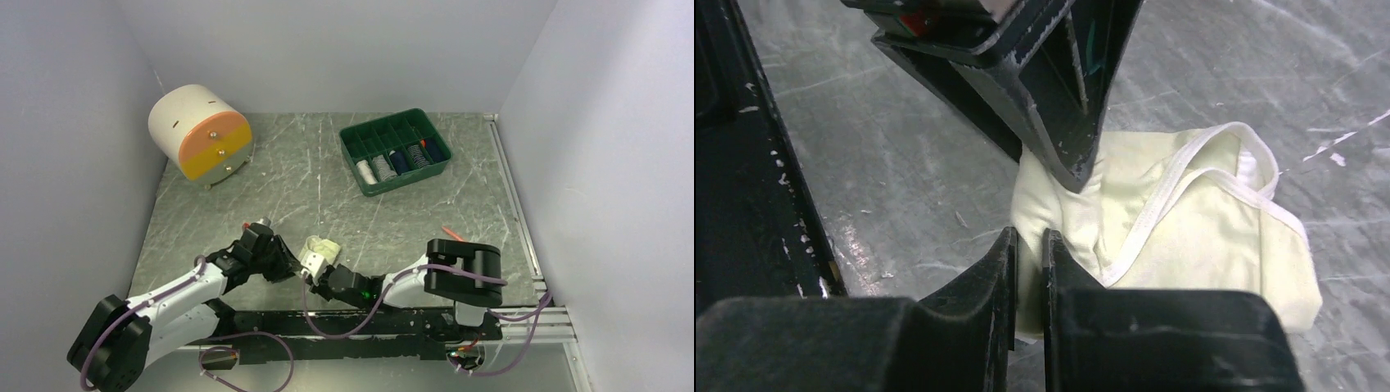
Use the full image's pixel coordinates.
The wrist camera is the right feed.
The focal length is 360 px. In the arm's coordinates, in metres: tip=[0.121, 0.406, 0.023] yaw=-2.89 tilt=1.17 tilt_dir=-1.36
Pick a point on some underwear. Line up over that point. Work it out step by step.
Underwear: pixel (1195, 244)
Spot straight below the gripper: (1036, 238)
Error right in the image ≈ 0.074 m
Error up in the image ≈ 0.000 m
Image right, in the arm's axes = (cos(yaw), sin(yaw)) = (cos(-2.89), sin(-2.89)) = (-0.969, -0.249)
Image up, in the arm's axes = (-sin(yaw), cos(yaw)) = (0.249, -0.969)
Move = error right · image right + error up · image up = 0.074 · (-0.969, -0.249) + 0.000 · (0.249, -0.969) = (-0.072, -0.018) m
New position = tip + move = (0.121, 0.406) + (-0.072, -0.018) = (0.049, 0.388) m
Length of the move = √((-0.072)² + (-0.018)²) = 0.074 m
Lined up before moving (within 0.02 m)? 0.074 ≥ 0.02, so no
